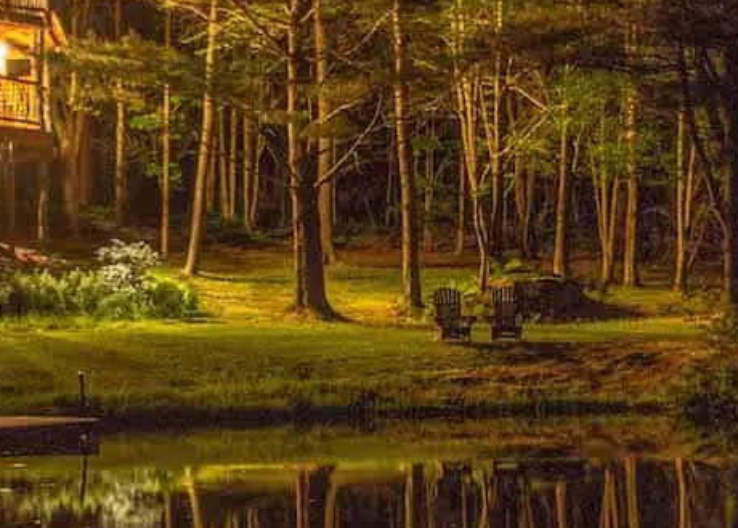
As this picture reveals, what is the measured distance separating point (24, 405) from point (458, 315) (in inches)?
395

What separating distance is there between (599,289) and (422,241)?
1771 centimetres

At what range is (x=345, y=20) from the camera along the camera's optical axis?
47726 mm

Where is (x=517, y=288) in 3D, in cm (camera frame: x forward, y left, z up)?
(4489, -327, -54)

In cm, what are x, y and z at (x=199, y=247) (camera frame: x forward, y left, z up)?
(5520, 466, 45)

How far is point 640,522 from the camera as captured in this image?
70.2 feet

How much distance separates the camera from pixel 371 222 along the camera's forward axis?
235ft

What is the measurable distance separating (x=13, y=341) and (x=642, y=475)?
625 inches

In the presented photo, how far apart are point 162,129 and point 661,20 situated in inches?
1088

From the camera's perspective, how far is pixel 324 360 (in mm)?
36514

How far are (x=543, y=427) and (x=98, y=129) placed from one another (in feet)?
158

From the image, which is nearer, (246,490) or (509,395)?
(246,490)

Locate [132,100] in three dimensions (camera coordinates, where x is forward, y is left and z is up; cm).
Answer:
(4937, 582, 403)

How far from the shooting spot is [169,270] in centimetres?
5248

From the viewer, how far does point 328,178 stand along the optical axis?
44.7 meters

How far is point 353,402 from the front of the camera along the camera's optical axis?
112ft

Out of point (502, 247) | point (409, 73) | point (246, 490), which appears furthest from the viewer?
point (502, 247)

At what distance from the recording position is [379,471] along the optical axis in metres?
26.1

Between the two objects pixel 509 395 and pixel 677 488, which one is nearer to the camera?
pixel 677 488

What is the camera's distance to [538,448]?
29.2 metres

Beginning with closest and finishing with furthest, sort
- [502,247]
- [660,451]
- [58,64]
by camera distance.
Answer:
[660,451], [58,64], [502,247]

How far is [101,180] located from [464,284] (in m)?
29.8

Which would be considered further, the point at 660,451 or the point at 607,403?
the point at 607,403
